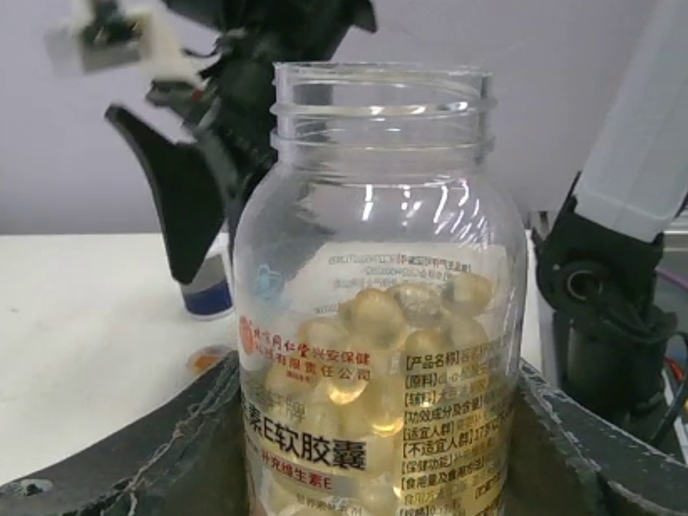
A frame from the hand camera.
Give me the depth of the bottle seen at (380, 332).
94 millimetres, roughly.

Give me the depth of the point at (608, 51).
633 millimetres, roughly.

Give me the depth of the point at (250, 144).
349 millimetres, roughly.

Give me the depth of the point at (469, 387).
100 millimetres, roughly.

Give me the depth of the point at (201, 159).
434 millimetres, roughly.

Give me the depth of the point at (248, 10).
396 millimetres, roughly.

